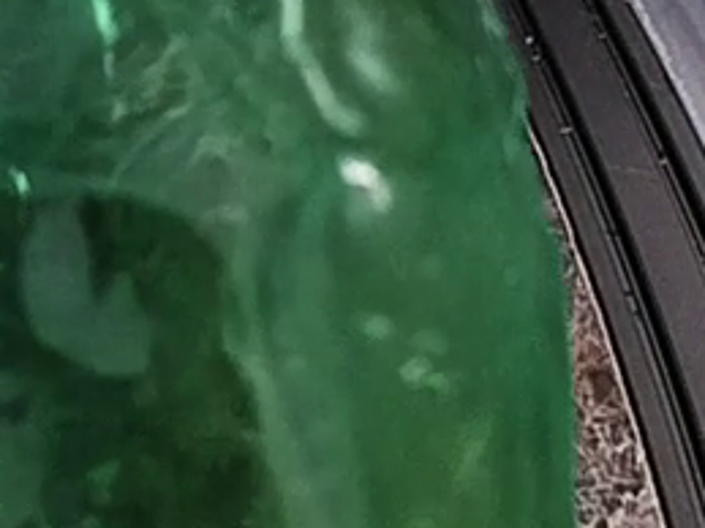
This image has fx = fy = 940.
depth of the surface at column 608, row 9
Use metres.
0.367
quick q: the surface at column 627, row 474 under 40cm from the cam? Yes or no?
Yes.
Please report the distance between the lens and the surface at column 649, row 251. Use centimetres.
32.7
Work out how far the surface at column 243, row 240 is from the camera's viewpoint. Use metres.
0.046
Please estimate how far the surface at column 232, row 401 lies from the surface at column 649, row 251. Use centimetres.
30.4
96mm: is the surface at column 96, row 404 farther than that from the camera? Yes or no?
No.
